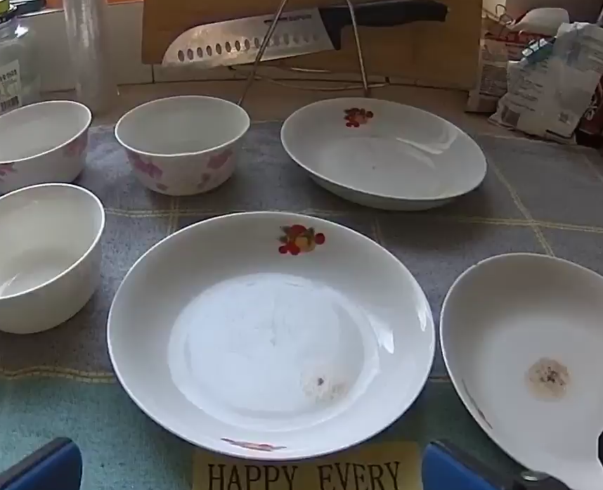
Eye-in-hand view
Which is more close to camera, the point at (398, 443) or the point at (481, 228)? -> point at (398, 443)
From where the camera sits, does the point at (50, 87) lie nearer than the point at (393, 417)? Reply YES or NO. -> NO.
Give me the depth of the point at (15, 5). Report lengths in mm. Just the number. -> 513
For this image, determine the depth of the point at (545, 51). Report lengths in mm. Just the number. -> 515
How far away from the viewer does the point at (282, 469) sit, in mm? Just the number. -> 243
